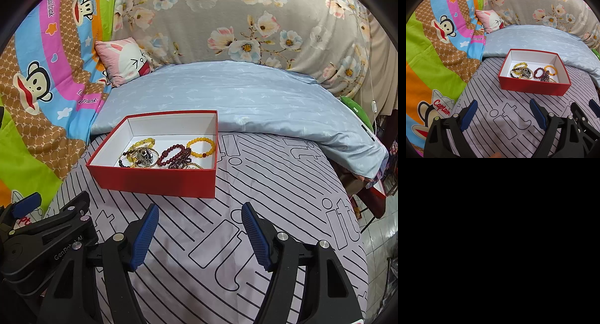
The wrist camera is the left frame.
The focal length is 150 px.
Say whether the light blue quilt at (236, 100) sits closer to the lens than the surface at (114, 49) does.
yes
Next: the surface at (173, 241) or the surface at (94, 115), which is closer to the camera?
That would be the surface at (173, 241).
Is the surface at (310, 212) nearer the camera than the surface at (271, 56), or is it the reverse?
Pretty sure it's the surface at (310, 212).
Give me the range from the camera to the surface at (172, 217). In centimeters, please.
Roughly 22.3 cm.
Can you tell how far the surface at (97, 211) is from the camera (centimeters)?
The camera is 22.9 cm from the surface at (97, 211).
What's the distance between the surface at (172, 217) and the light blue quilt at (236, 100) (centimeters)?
Around 39.8 cm, point to point.
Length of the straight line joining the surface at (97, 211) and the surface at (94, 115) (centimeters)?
38.0 cm
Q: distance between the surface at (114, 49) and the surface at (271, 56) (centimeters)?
About 102.3 cm, straight-line.
